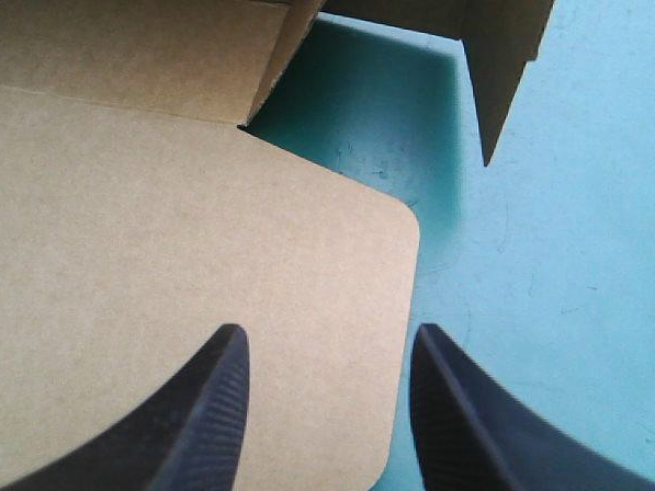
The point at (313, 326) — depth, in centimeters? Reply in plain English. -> It's about 23.7 centimeters away.
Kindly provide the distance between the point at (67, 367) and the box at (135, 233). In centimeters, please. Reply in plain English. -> 6.4 centimeters
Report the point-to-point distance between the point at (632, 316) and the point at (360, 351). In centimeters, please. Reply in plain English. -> About 12.5 centimeters, straight-line.
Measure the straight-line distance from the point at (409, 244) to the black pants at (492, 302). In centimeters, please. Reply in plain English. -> I can't spot any black pants.
